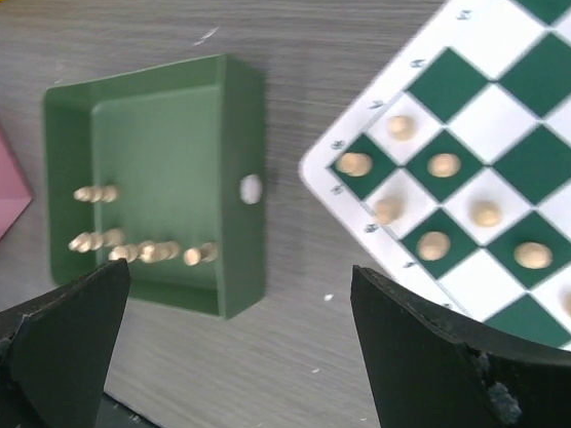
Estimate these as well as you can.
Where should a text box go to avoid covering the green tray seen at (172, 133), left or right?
Right.
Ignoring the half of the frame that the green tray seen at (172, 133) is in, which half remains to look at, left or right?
Right.
